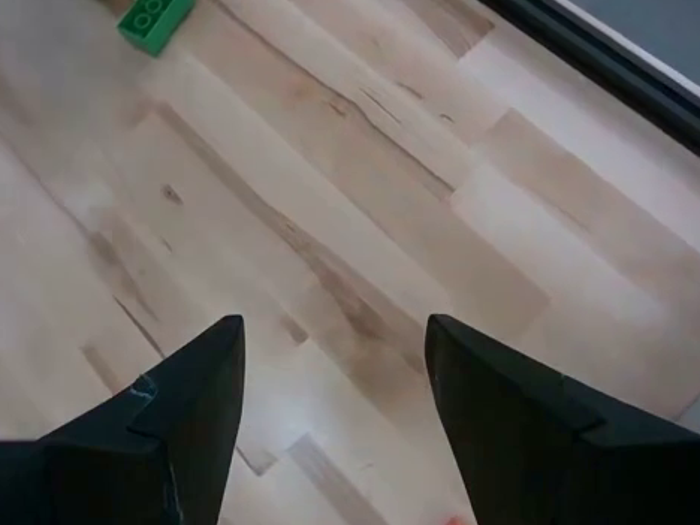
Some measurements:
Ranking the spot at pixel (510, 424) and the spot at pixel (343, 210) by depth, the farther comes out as the spot at pixel (343, 210).
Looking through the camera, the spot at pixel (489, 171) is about 0.354 meters away.
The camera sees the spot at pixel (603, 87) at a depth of 0.361 meters.
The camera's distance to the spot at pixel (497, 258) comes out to 0.340 meters.
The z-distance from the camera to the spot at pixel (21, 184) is 0.374 meters.
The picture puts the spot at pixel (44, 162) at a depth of 0.377 meters.
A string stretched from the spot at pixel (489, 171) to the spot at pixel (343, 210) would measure 0.107 meters.
